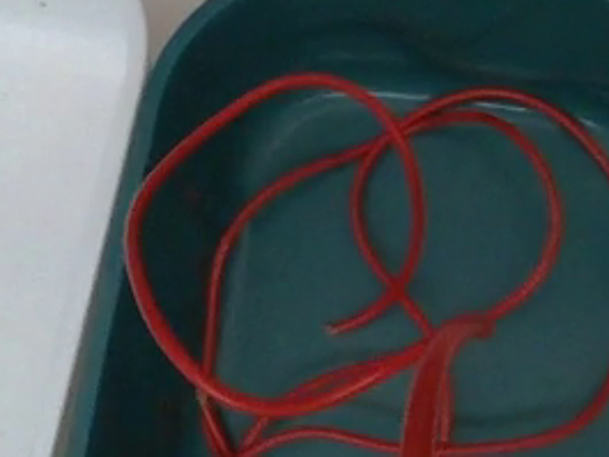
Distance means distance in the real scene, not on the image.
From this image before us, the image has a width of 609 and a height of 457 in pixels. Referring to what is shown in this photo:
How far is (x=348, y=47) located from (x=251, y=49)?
0.032 m

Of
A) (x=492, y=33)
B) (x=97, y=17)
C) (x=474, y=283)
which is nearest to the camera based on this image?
(x=492, y=33)

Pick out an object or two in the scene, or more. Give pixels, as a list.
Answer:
- red cable (382, 269)

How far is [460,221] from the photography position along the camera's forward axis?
293 mm

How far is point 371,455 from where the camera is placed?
281 mm

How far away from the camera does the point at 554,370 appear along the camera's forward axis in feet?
0.906

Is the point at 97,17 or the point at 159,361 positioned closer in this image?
the point at 159,361

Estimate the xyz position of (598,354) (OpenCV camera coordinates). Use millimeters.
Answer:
(92, 40, 275)

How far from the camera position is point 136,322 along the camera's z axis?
0.835 feet

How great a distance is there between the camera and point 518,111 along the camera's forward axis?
0.296m

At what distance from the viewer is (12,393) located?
0.308 meters

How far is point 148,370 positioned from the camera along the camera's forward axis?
0.264 m

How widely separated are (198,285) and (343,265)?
47 mm

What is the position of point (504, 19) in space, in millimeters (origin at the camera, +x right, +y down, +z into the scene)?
(58, -61, 259)

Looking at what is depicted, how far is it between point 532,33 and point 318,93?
77 millimetres

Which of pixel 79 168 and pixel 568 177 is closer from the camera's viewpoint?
pixel 568 177

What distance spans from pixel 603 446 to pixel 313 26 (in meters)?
0.156

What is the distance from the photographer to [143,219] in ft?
0.826
